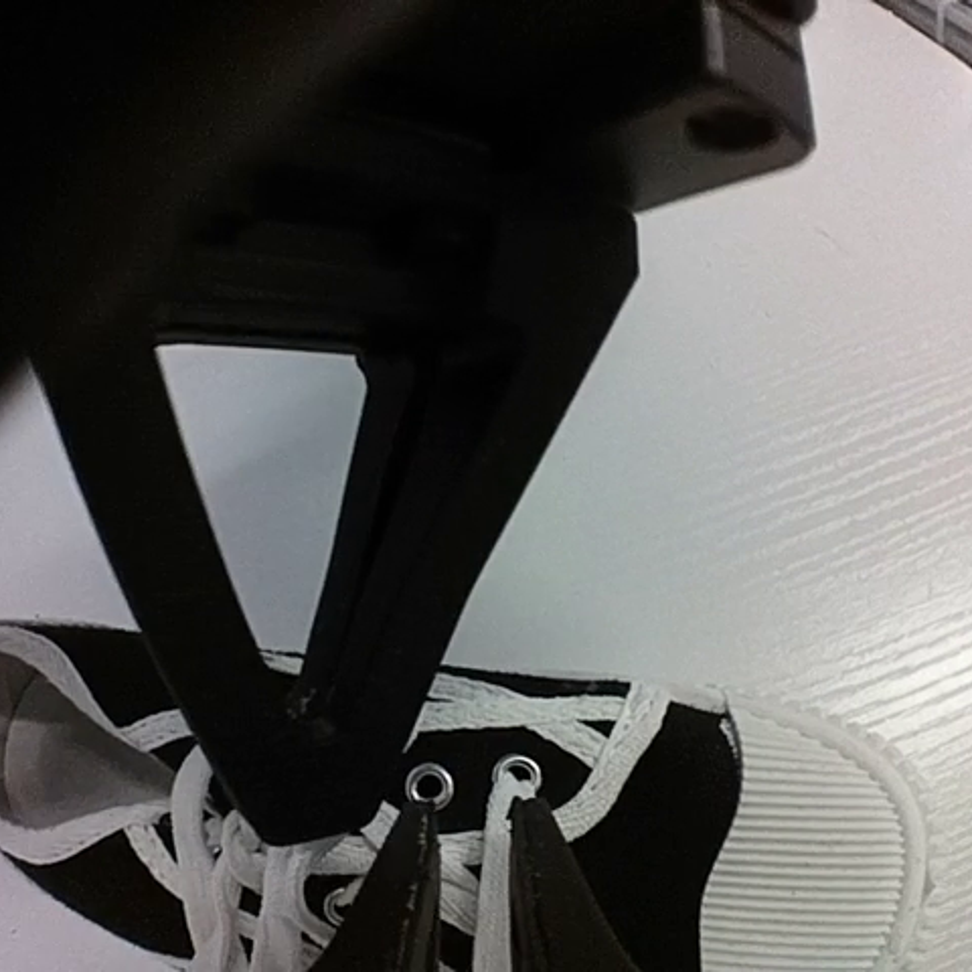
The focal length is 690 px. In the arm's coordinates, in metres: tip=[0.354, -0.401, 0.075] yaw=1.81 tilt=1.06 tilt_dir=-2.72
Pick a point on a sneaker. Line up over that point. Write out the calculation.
Sneaker: pixel (756, 839)
Spot straight below the gripper: (568, 849)
Gap right in the picture: about 0.041 m
Gap up in the picture: about -0.004 m
Picture right, in the arm's axes = (cos(yaw), sin(yaw)) = (cos(1.81), sin(1.81)) = (-0.237, 0.972)
Picture up, in the arm's axes = (-sin(yaw), cos(yaw)) = (-0.972, -0.237)
Move = gap right * picture right + gap up * picture up = 0.041 * (-0.237, 0.972) + (-0.004) * (-0.972, -0.237) = (-0.006, 0.041) m
New position = tip + move = (0.354, -0.401) + (-0.006, 0.041) = (0.348, -0.360) m
Length of the move = sqrt((-0.006)^2 + 0.041^2) = 0.041 m
Already lined up (within 0.02 m)? 0.041 >= 0.02, so no
